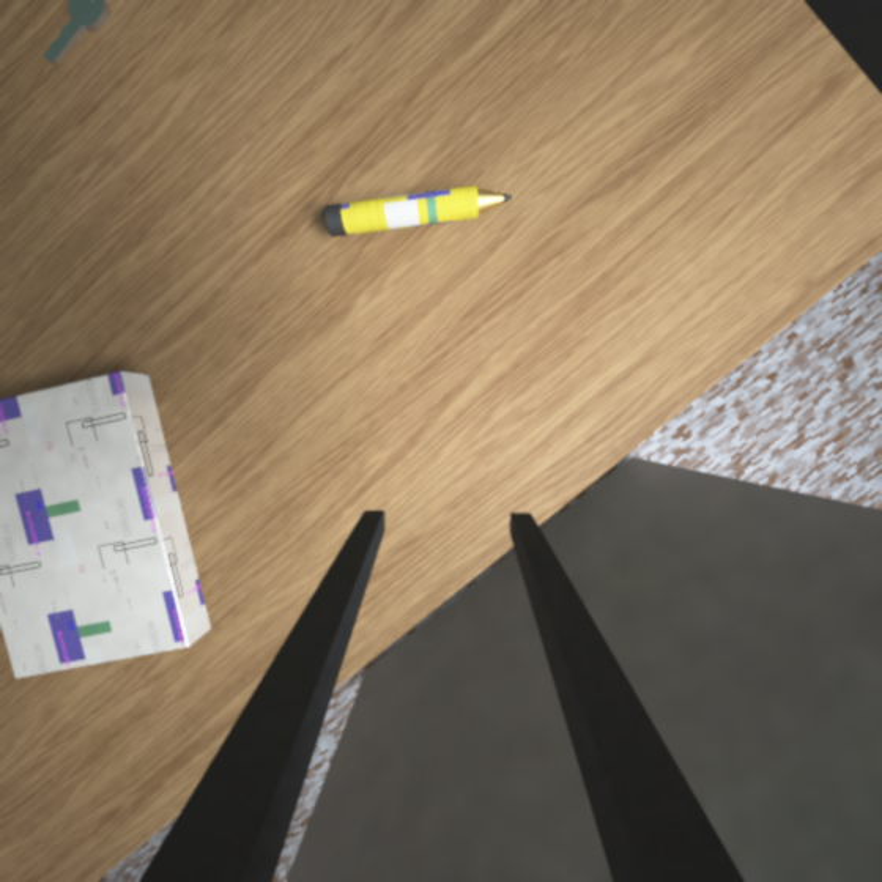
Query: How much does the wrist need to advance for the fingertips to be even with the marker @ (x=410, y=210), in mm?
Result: About 141 millimeters.
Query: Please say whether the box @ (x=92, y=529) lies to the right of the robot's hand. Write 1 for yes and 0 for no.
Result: 0
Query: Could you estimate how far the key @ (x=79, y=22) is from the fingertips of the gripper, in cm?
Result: About 37.4 centimeters.
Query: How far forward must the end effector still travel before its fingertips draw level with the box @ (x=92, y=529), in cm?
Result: About 10.1 centimeters.
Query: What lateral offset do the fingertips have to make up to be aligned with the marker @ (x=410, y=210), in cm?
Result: Left by 2.2 centimeters.
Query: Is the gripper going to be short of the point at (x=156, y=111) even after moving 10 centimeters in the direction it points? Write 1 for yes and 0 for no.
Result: 1
